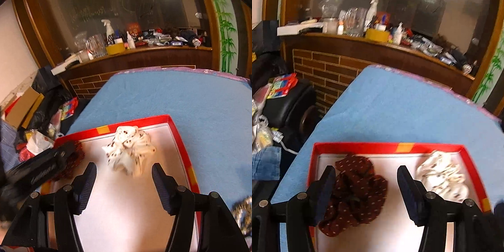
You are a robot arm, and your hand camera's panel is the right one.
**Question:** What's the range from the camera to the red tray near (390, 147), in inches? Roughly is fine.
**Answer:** 7 in

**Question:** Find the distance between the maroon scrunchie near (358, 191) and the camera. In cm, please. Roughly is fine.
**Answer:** 12 cm

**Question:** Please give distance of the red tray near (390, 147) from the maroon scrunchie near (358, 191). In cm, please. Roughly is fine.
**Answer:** 8 cm

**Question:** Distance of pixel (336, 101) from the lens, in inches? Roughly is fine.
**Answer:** 11 in

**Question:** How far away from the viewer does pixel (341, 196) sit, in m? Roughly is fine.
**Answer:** 0.12 m

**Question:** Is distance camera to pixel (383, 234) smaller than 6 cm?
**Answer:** No

